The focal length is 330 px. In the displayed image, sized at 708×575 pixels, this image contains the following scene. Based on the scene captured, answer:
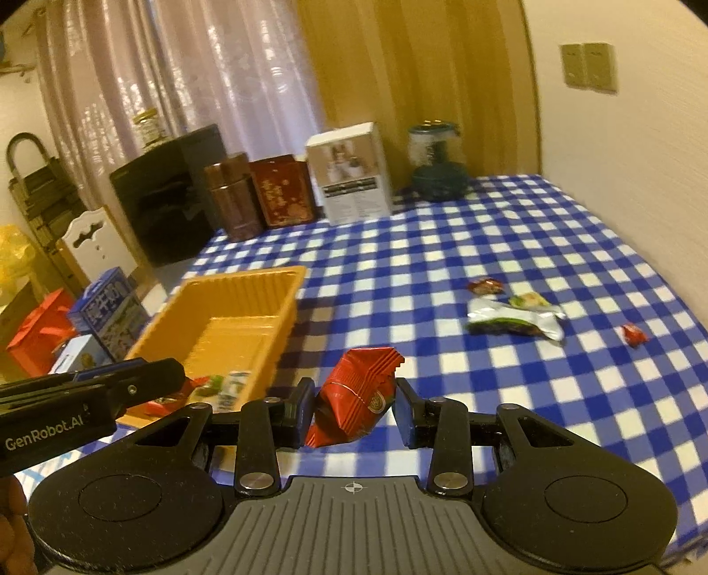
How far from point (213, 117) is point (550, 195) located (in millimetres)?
1586

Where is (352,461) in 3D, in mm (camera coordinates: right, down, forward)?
(-1, 139, 273)

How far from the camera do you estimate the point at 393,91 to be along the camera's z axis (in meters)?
0.621

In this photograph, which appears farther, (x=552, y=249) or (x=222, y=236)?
(x=222, y=236)

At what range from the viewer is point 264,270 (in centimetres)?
45.8

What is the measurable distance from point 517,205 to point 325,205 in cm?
39.9

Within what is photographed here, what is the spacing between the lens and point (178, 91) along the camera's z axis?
1.264 meters

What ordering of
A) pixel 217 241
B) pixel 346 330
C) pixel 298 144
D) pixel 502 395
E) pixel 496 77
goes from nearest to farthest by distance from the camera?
1. pixel 502 395
2. pixel 346 330
3. pixel 496 77
4. pixel 217 241
5. pixel 298 144

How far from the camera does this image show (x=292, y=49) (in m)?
1.169

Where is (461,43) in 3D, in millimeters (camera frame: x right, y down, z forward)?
(241, -583, 532)

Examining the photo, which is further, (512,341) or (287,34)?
(287,34)

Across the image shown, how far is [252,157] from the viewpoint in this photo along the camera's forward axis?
4.990ft

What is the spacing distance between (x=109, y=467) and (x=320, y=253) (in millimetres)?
567

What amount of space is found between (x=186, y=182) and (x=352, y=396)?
0.952 metres

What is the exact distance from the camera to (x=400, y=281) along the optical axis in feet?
1.562

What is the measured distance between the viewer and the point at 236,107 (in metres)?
1.352

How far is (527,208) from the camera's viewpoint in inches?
22.56
